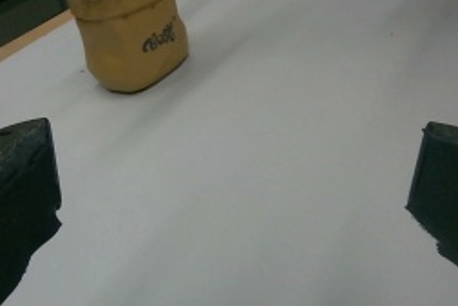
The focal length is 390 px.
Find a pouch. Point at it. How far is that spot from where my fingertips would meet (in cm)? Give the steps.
Where the fingertips would meet: at (241, 161), depth ≈ 11.2 cm
Pouch: at (131, 22), depth ≈ 27.3 cm
Forward = object depth - fingertip depth = 27.3 - 11.2 = 16.1 cm
Right of the fingertips ≈ -6.2 cm
Down from the fingertips ≈ -9.3 cm
Straight-line distance = sqrt(forward^2 + right^2 + down^2) = sqrt(16.1^2 + (-6.2)^2 + (-9.3)^2) = 19.6 cm
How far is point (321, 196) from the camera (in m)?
0.19
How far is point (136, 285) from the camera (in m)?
0.18
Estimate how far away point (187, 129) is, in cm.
25.7
